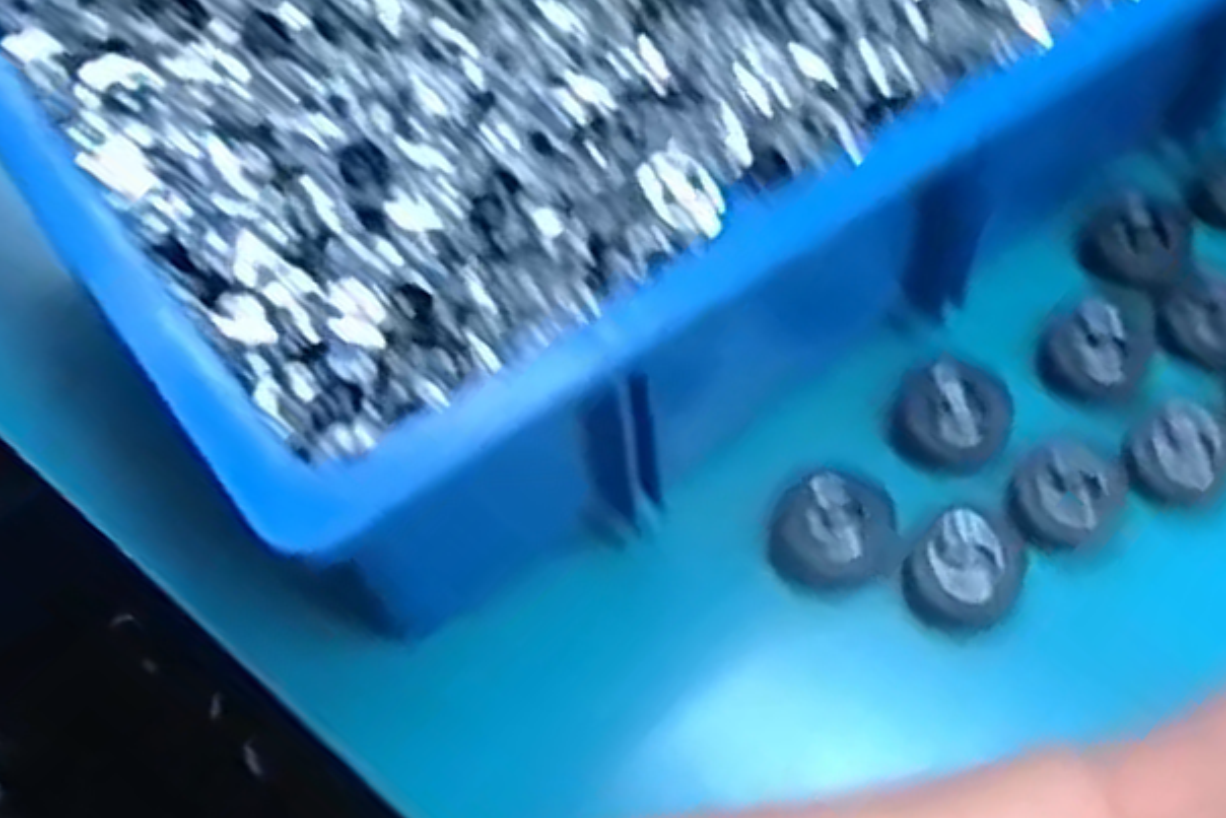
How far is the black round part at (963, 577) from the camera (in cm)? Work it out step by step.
Opposite edges: (963, 504), (963, 633)
Real size ≈ 3.8 cm
Apparent size = 633 - 504 = 129 px
Focal length ≈ 1560 px
Distance from the camera = focal length × real size / apparent size = 1560 × 3.8 / 129 = 46.0 cm
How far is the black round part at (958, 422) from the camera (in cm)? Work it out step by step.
Opposite edges: (887, 415), (1013, 415)
Real size ≈ 4.0 cm
Apparent size = 1013 - 887 = 126 px
Distance from the camera = focal length × real size / apparent size = 1560 × 4.0 / 126 = 49.5 cm
